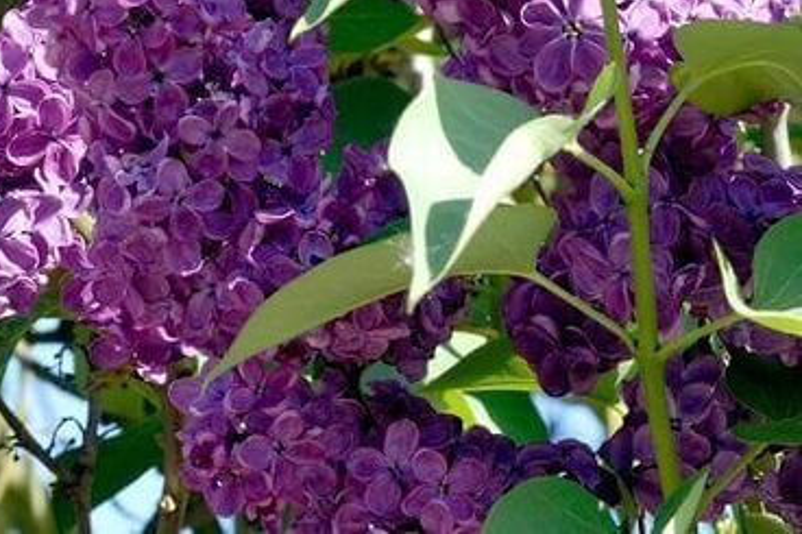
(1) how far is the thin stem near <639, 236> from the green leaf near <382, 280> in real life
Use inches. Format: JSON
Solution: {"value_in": 2.4}
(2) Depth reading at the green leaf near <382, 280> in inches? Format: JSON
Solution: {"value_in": 37.9}
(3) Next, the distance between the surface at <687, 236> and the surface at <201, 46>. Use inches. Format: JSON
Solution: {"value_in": 4.6}
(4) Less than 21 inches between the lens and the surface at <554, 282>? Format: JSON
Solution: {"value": false}
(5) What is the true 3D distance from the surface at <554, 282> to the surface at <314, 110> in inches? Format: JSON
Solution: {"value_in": 2.7}
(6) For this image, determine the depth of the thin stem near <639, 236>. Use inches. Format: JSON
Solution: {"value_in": 38.6}
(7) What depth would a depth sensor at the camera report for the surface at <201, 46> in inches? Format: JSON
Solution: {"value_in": 39.8}
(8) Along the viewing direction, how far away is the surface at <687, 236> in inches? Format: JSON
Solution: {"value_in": 39.5}
